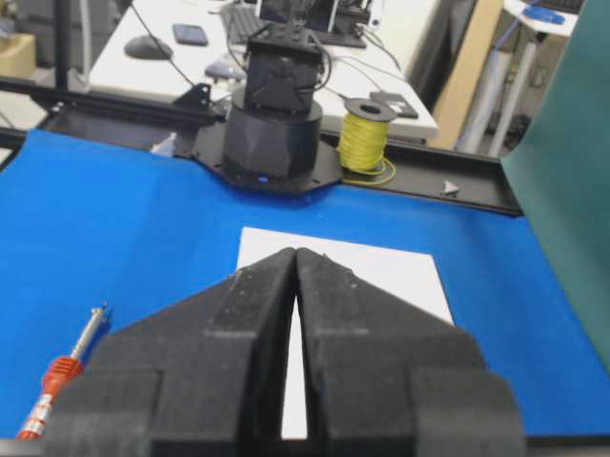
Q1. Could you work out the distance between pixel 511,370 and pixel 68,128, in centimetres? Just the number.
A1. 64

Q2. Pixel 147,57 is how far from pixel 554,164, in centimetres? Just the number.
A2. 74

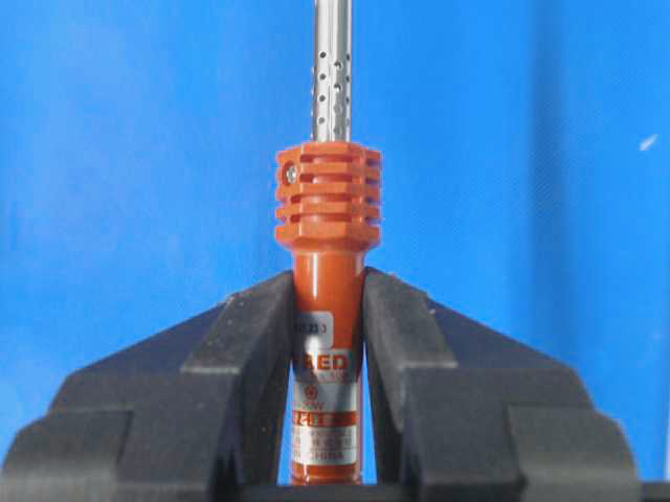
Q3. Could you work out the distance between pixel 77,101 and pixel 271,177, in centimetres? Just the number.
A3. 8

Q4. Pixel 613,139 is how far from the silver shaft at 333,72, in centimetres? Just the number.
A4. 11

